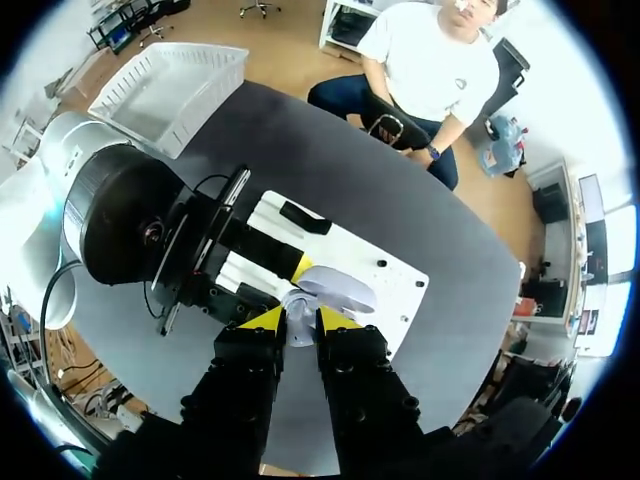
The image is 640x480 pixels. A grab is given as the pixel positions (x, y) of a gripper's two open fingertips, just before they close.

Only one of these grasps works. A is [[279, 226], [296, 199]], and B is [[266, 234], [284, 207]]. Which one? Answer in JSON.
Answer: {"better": "A", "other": "finger_hits_object"}

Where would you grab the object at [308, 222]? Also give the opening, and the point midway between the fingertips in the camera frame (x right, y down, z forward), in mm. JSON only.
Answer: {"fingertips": [[296, 235], [310, 208]], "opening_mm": 42, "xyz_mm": [-6, -16, 290]}

